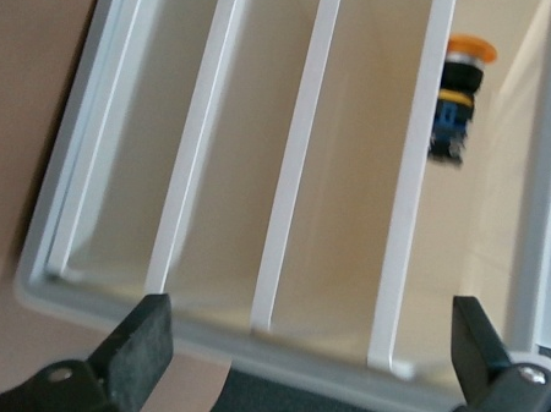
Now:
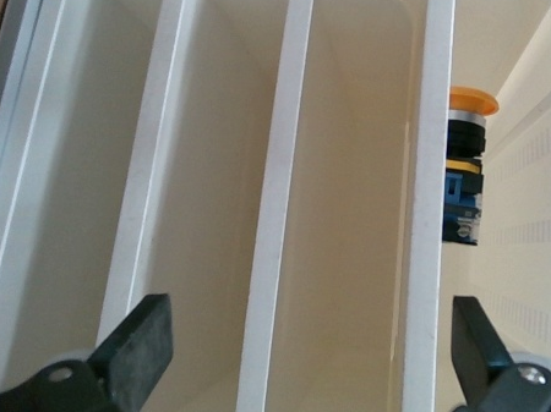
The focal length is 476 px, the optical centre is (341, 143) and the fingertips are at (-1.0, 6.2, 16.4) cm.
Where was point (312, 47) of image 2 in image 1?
out of view
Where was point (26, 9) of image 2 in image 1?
out of view
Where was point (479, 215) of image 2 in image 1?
[466, 139]
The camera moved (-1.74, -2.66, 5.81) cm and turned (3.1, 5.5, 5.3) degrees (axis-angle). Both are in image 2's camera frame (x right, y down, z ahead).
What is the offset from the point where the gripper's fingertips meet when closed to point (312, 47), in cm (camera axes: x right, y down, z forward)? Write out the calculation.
Match in image 1: out of view, so can't triangulate
Estimated depth ≈ 23.4 cm
Right of the camera = (x - centre x) * depth / focal length = (312 - 341) * 23.4 / 476 = -1.4 cm
Down from the camera = (y - centre y) * depth / focal length = (47 - 143) * 23.4 / 476 = -4.7 cm
From the fingertips = (right, down, depth) - fingertips = (-1.4, -4.7, 23.4) - (-1.0, 6.2, 16.4) = (-0.4, -10.9, 7.0) cm
Would closing now pinch that exact spot? no
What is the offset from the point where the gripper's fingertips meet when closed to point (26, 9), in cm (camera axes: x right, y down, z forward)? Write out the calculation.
Match in image 1: out of view, so can't triangulate
Estimated depth ≈ 24.2 cm
Right of the camera ≈ -16.2 cm
Down from the camera ≈ -6.9 cm
From the fingertips = (right, down, depth) - fingertips = (-16.2, -6.9, 24.2) - (-1.0, 6.2, 16.4) = (-15.2, -13.1, 7.8) cm
Would closing now pinch that exact spot? no
